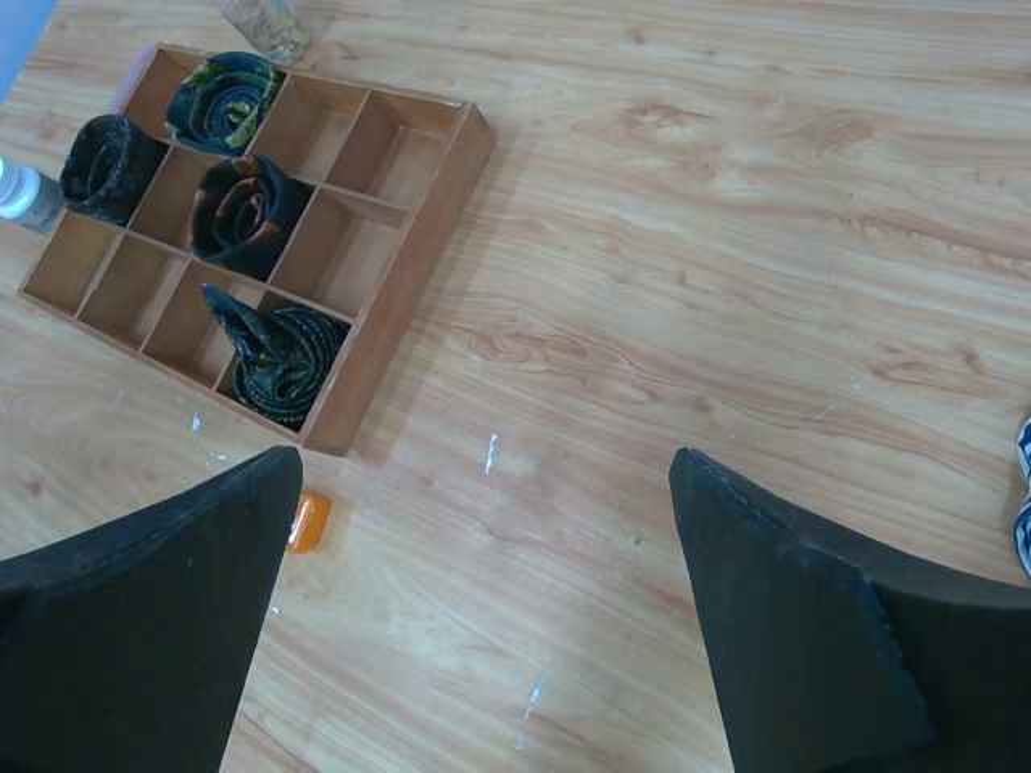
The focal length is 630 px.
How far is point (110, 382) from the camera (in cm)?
53.8
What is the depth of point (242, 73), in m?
0.502
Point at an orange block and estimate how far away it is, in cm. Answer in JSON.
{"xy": [313, 506], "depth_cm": 41.9}
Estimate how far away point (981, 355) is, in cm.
33.2
